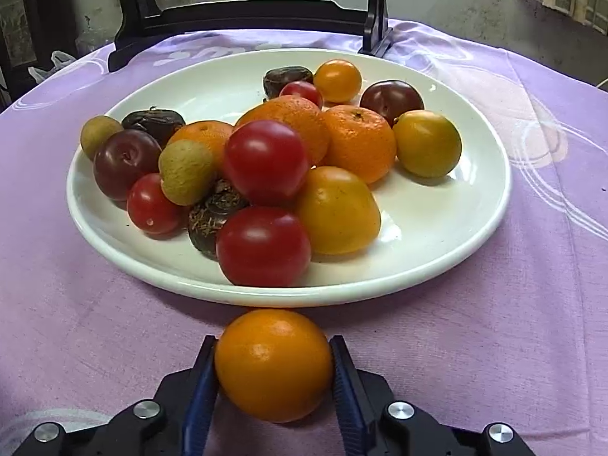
Measuring distance in pixels from the image's bottom edge, which of the red tomato seen at (262, 242) or the orange fruit seen at (271, 355) is farther?
=> the red tomato
If the photo is cropped starting at the lower edge, would the yellow-green fruit seen at (188, 169) be removed before the red tomato seen at (262, 242)?
=> no
Is there more horizontal room between the white plate seen at (433, 224) and the left edge of the photo than between it and the right edge?
=> yes
